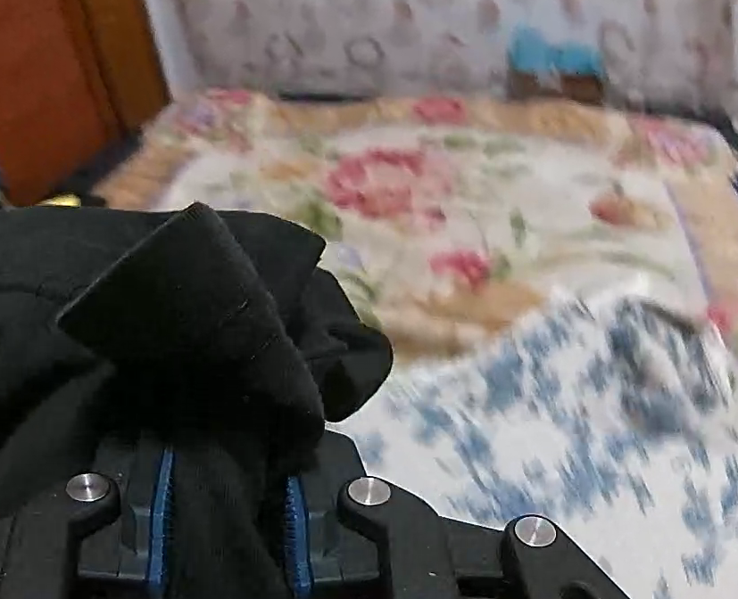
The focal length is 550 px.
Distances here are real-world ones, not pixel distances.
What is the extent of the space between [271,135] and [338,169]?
246mm

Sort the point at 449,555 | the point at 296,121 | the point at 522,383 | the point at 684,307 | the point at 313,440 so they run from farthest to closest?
the point at 296,121
the point at 684,307
the point at 522,383
the point at 313,440
the point at 449,555

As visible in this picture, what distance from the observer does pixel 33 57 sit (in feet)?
3.120

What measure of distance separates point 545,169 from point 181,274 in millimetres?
1018

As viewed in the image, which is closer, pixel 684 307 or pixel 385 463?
pixel 385 463

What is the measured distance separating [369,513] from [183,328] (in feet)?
0.136

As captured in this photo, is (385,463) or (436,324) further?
(436,324)

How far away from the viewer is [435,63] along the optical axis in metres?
1.812

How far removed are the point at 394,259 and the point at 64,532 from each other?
76.2cm

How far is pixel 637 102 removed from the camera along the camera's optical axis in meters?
1.617

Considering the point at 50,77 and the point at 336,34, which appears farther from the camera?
the point at 336,34

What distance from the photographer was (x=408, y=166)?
3.458 feet

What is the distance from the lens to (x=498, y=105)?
3.901ft

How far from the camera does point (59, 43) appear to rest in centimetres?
101.1

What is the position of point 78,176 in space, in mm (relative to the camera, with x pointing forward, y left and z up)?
(1043, 616, 263)

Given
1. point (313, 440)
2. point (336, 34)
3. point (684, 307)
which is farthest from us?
point (336, 34)

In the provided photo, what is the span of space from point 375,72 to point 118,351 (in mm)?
1983

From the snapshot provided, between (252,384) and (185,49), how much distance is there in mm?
2297

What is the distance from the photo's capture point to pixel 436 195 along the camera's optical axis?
0.959 m

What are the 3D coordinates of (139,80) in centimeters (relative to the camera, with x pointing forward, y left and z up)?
(188.9, 86.9, 85.7)

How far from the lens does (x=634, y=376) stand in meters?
0.527

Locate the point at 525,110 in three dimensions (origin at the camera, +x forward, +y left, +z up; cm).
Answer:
(117.1, -37.3, 41.1)

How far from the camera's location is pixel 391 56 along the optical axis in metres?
1.837
